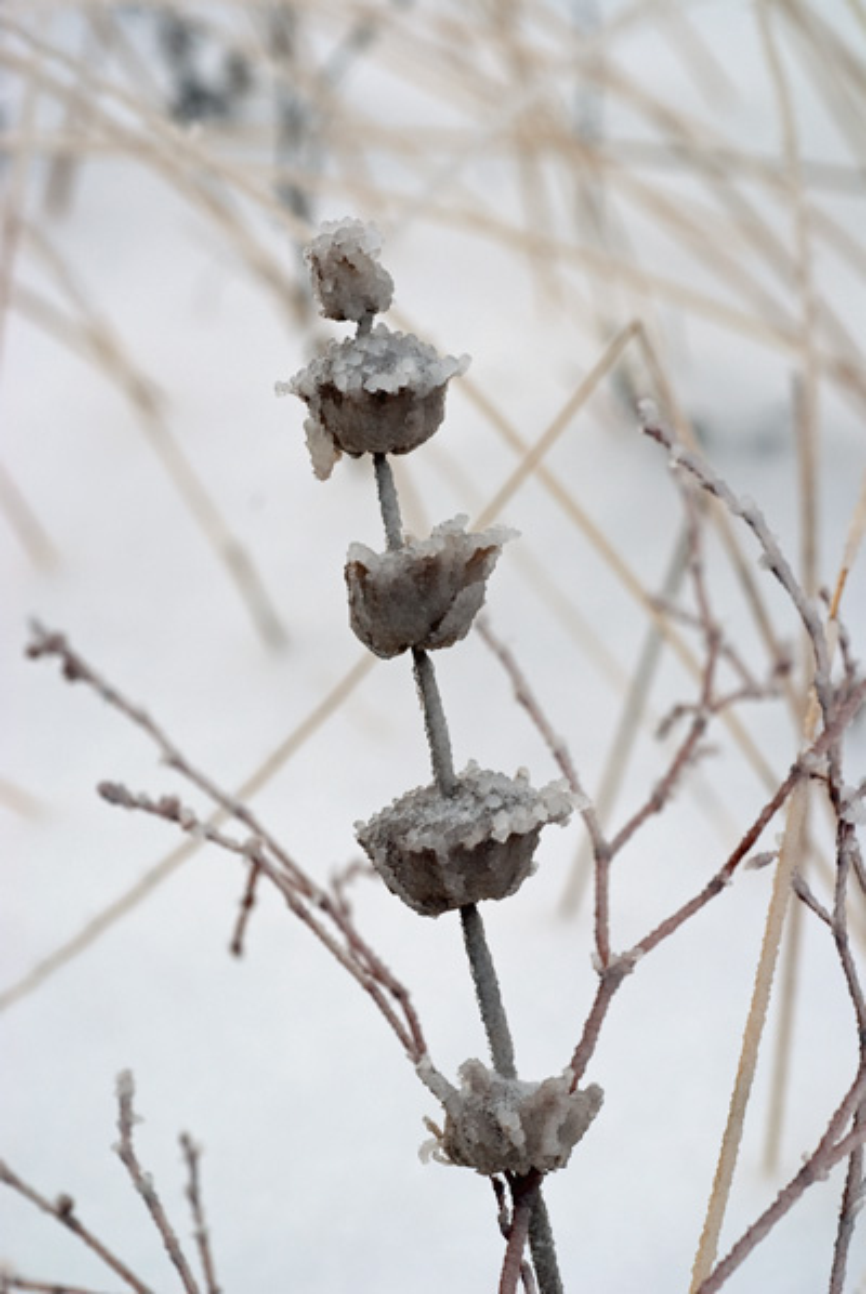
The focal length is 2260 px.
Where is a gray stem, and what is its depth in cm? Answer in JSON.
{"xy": [488, 992], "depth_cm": 31.0}
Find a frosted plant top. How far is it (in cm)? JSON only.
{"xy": [377, 366], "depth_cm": 30.4}
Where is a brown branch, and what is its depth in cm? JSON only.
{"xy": [252, 851], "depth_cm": 37.6}
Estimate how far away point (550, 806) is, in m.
0.310
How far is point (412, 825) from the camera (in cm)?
31.2
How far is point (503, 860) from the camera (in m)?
0.311
